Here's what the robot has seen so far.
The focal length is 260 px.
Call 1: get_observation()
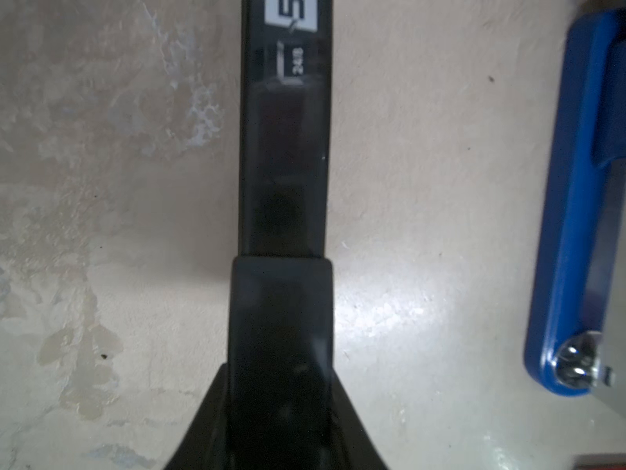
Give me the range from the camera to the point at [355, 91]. Approx. 10.8 centimeters
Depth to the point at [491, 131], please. Approx. 11.9 centimeters
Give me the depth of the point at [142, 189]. Approx. 10.7 centimeters
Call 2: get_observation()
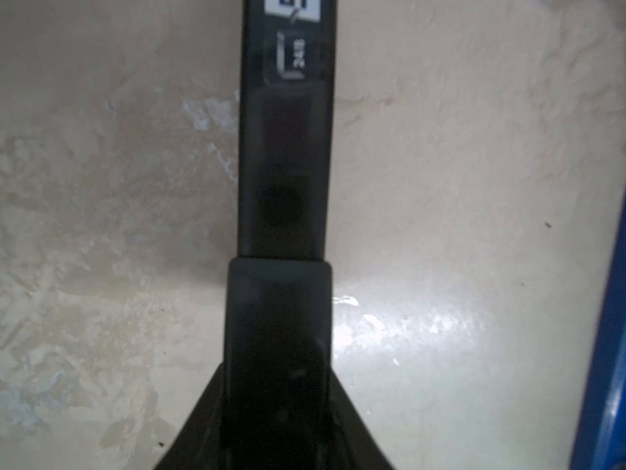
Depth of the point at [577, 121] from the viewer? Approx. 11.4 centimeters
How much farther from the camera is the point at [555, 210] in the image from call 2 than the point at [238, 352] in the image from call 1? 6.0 centimeters
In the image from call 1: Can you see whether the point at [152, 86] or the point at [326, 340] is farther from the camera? The point at [152, 86]
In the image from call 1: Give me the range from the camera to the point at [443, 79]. Approx. 11.1 centimeters
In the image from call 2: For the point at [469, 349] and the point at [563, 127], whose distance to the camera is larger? The point at [469, 349]
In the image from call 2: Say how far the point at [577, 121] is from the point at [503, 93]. Approx. 3.0 centimeters
